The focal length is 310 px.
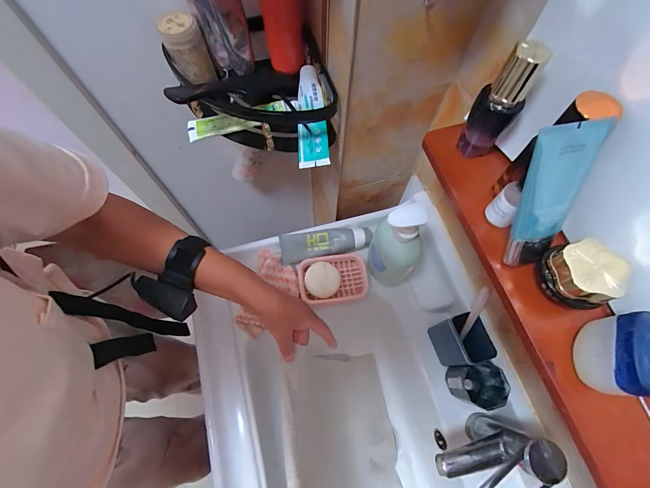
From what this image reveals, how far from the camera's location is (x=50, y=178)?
9.59 inches

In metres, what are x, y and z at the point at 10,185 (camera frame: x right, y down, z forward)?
(-0.228, -0.042, 0.223)

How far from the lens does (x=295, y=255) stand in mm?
568

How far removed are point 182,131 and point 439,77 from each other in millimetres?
468

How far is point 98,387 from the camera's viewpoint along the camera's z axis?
362mm

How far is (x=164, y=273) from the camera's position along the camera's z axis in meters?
0.37

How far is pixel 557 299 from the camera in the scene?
0.873 feet

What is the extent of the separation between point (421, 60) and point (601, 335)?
360 millimetres

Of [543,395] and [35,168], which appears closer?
[35,168]

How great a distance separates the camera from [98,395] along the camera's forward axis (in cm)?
36.1

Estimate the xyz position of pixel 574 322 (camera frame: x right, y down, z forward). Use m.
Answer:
(0.235, 0.074, 0.290)

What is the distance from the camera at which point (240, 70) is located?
489 mm

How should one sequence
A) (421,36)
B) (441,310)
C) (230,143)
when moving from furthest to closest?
1. (230,143)
2. (441,310)
3. (421,36)

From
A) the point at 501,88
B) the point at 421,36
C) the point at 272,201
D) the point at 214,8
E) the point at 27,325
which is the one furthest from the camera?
the point at 272,201

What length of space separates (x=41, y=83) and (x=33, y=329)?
43.4cm

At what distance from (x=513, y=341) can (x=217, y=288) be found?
420mm

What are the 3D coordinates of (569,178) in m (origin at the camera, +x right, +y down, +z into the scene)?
(0.189, -0.051, 0.238)

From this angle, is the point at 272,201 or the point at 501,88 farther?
the point at 272,201

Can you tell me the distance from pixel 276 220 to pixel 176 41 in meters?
0.57

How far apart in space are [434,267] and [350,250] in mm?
157

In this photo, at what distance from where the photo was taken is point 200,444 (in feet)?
2.34

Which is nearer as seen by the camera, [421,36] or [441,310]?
[421,36]

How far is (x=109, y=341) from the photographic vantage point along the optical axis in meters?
0.41
